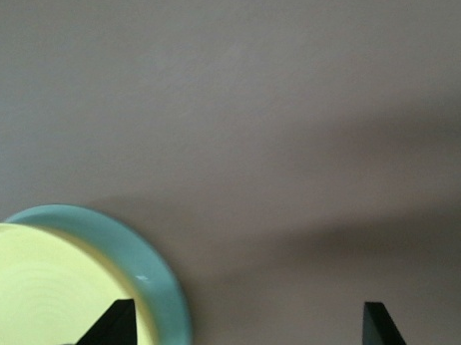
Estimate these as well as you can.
Prompt: How far are you from the yellow plate at column 28, row 300? Measure from the fingertips.
[A] 37 cm
[B] 19 cm
Response: B

